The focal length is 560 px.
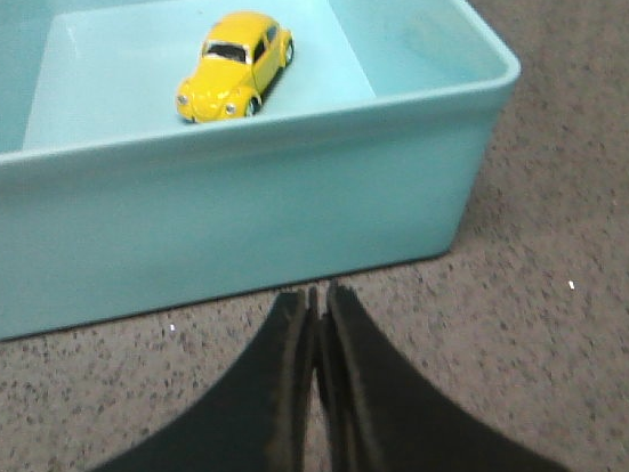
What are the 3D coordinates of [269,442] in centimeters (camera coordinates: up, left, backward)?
(-2.4, 0.5, -6.6)

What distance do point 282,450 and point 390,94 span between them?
289 millimetres

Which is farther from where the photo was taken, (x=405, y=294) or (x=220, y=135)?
(x=405, y=294)

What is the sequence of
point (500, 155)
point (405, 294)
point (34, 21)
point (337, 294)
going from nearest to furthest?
1. point (337, 294)
2. point (405, 294)
3. point (500, 155)
4. point (34, 21)

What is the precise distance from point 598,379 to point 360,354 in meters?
0.179

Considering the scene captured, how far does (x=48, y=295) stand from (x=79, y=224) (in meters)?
0.046

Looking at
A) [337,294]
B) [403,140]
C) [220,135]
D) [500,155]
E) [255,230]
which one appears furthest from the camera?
[500,155]

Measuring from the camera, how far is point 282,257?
242 mm

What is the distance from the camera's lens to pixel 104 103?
0.362m

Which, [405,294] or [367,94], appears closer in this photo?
[405,294]

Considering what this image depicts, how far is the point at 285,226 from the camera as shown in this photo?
226mm

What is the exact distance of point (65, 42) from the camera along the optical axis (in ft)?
1.347

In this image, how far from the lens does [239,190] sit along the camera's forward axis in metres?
0.205

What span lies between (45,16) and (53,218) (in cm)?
29.0

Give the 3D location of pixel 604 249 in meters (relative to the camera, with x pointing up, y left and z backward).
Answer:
(-0.006, -0.140, -0.272)

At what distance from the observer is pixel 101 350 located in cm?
24.5

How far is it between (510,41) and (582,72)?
57 mm

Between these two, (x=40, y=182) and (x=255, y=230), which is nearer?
(x=40, y=182)

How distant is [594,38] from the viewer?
39.9cm

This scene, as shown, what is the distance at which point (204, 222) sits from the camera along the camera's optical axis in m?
0.214

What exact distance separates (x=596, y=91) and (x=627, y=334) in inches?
7.19

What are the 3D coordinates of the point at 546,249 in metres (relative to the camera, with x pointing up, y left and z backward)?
(-0.006, -0.112, -0.274)

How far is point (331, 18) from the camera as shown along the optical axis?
0.425m
